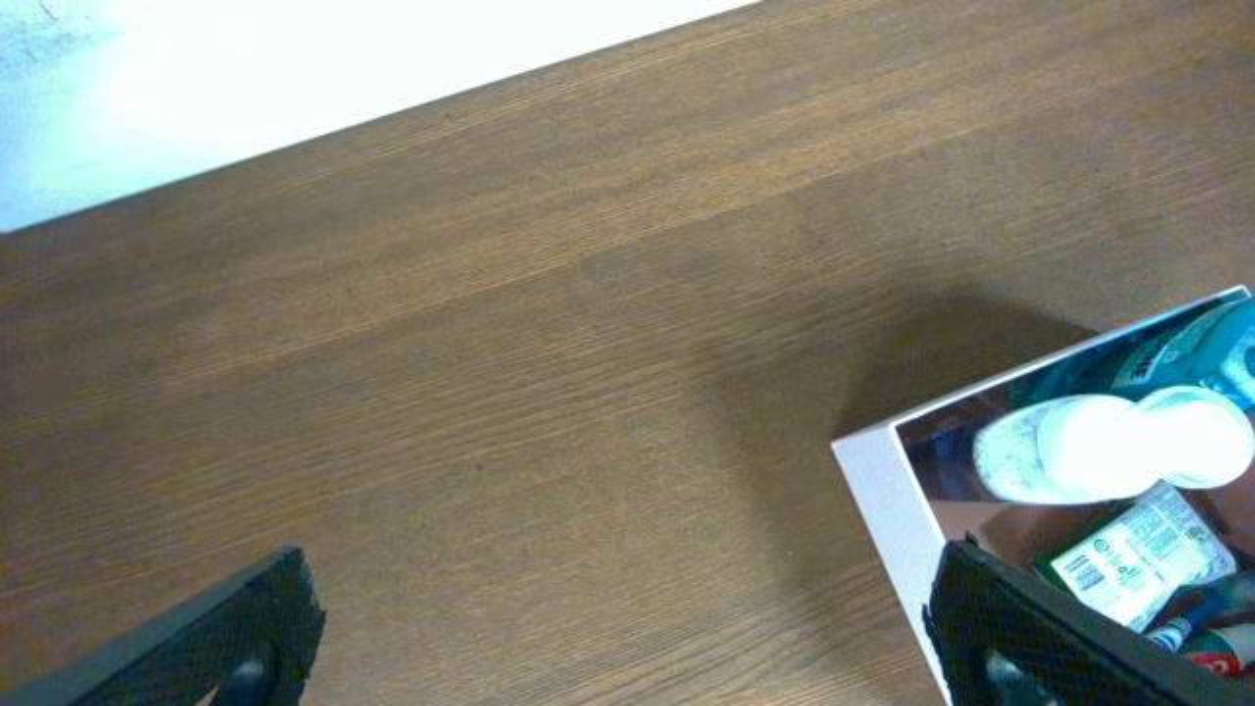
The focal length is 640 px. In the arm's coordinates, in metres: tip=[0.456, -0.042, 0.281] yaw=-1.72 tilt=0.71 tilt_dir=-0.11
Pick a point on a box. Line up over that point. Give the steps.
Box: pixel (922, 510)
Spot straight below the gripper: (645, 537)
Error right in the image ≈ 0.127 m
Error up in the image ≈ 0.014 m
Image right, in the arm's axes = (cos(yaw), sin(yaw)) = (cos(-1.72), sin(-1.72)) = (-0.149, -0.989)
Image up, in the arm's axes = (-sin(yaw), cos(yaw)) = (0.989, -0.149)
Move = error right * image right + error up * image up = 0.127 * (-0.149, -0.989) + 0.014 * (0.989, -0.149) = (-0.005, -0.128) m
New position = tip + move = (0.456, -0.042) + (-0.005, -0.128) = (0.451, -0.170) m
Length of the move = sqrt((-0.005)^2 + (-0.128)^2) = 0.128 m
Already lined up (within 0.02 m)? 0.128 >= 0.02, so no
